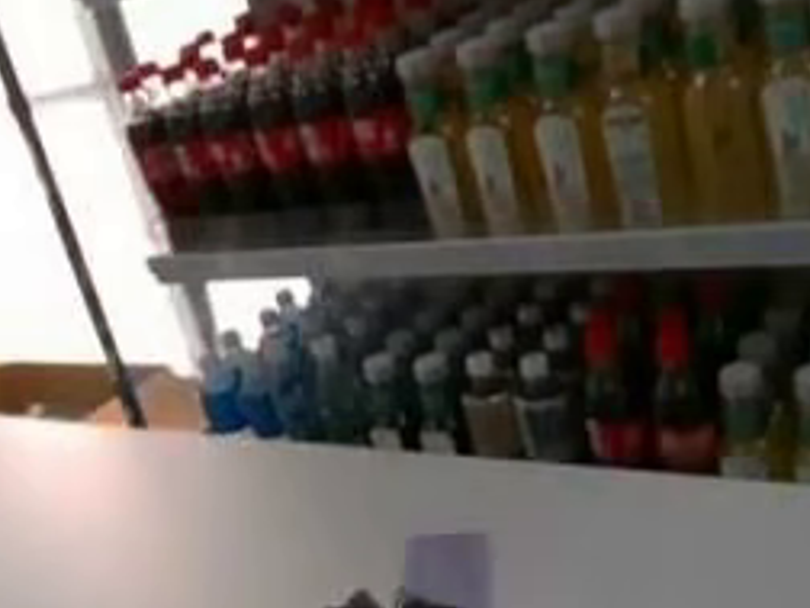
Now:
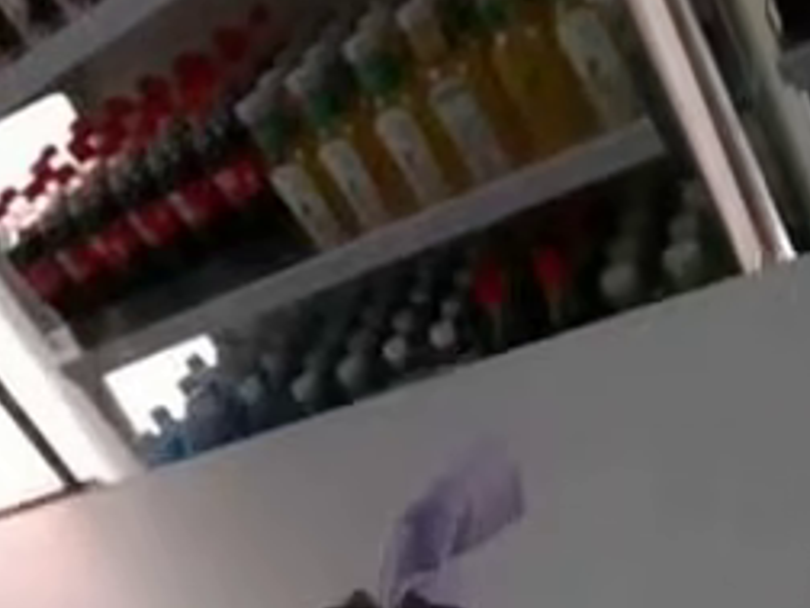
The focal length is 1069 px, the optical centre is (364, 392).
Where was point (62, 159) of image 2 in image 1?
[213, 50]
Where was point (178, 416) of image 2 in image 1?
[249, 346]
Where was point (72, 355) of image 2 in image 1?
[163, 251]
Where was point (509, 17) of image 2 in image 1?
[717, 59]
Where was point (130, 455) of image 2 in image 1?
[205, 354]
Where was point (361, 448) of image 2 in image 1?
[354, 514]
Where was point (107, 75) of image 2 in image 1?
out of view
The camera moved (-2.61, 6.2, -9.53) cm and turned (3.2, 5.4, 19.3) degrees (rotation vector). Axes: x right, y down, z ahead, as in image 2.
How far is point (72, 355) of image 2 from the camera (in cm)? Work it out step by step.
In image 1: (163, 251)
Lens distortion: small
Without the rotation = (163, 251) rotated by (-3.2, -5.4, -19.3) degrees = (33, 400)
Shift in y = 400 - 355 = 45 px
Pixels from centre = 400 - 392 = 8 px
Depth = (focal length * move down - pixels from centre * move ahead) / shift = (1069 * 6.2 - 8 * (-9.53)) / 45 = (6627.8 - (-76.24)) / 45 = 6704.04 / 45 = 149.0 cm
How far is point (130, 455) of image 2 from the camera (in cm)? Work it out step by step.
In image 1: (205, 354)
Lens distortion: small
Without the rotation = (205, 354) rotated by (-3.2, -5.4, -19.3) degrees = (108, 485)
Shift in y = 485 - 455 = 30 px
Pixels from centre = 485 - 392 = 93 px
Depth = (focal length * move down - pixels from centre * move ahead) / shift = (1069 * 6.2 - 93 * (-9.53)) / 30 = (6627.8 - (-886.29)) / 30 = 7514.09 / 30 = 250.5 cm
